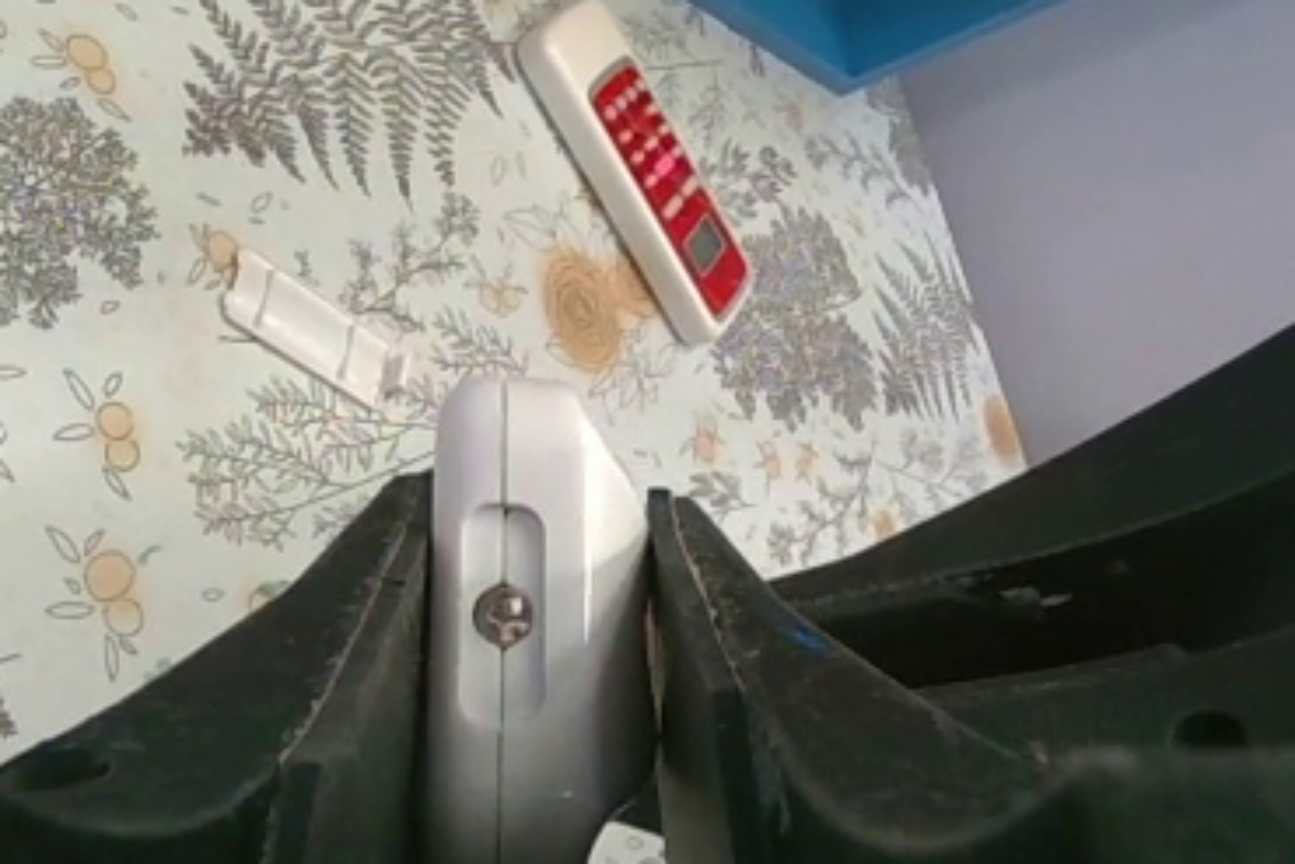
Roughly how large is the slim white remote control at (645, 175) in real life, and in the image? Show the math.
Actual span ≈ 13.1 cm
Edge pixels: (553, 19), (730, 320)
Apparent span = √((730 - 553)² + (320 - 19)²) = 349 px
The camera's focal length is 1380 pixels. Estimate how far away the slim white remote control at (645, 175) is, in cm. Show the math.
Depth = focal length · actual span / apparent span = 1380 · 13.1 / 349 = 51.8 cm
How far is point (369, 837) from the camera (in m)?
0.086
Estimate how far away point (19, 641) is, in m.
0.289
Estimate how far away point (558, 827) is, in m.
0.113
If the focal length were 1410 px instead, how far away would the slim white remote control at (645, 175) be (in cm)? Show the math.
Depth = focal length · actual span / apparent span = 1410 · 13.1 / 349 = 52.9 cm
